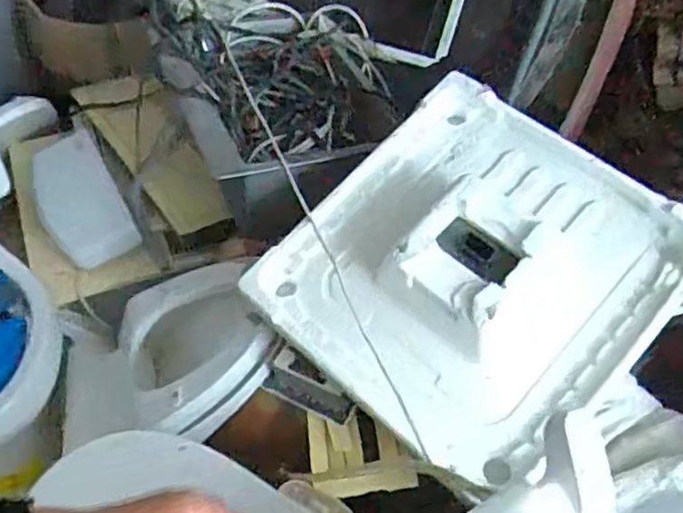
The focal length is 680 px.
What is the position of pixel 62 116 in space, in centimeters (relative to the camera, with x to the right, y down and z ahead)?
(-80.0, -40.1, 193.4)

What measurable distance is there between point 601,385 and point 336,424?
1.517ft

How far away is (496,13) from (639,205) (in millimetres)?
730

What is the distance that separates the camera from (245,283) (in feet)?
4.038

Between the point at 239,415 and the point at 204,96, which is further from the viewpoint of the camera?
the point at 204,96

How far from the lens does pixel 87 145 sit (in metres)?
1.795

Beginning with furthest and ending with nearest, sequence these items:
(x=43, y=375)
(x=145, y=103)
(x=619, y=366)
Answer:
(x=145, y=103)
(x=43, y=375)
(x=619, y=366)

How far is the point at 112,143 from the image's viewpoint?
5.787 feet

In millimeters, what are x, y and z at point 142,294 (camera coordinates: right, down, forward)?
(-439, 85, 1495)

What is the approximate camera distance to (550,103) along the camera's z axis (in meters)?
1.859

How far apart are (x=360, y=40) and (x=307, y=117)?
0.904ft

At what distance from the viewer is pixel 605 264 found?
3.851 ft

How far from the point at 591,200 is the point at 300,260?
543mm

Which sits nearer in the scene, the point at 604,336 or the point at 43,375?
the point at 604,336

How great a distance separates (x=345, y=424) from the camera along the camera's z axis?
1.230m

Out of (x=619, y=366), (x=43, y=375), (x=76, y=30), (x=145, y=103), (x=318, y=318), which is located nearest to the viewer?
(x=619, y=366)

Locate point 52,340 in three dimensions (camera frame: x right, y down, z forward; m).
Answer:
(-0.671, 0.195, 1.572)

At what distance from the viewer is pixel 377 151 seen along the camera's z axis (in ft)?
4.374

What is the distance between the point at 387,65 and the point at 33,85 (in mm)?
1101

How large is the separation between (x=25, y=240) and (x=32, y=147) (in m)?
0.421

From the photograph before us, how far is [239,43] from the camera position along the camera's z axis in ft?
5.718

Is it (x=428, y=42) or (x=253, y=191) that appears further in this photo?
(x=428, y=42)

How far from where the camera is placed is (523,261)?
1097mm
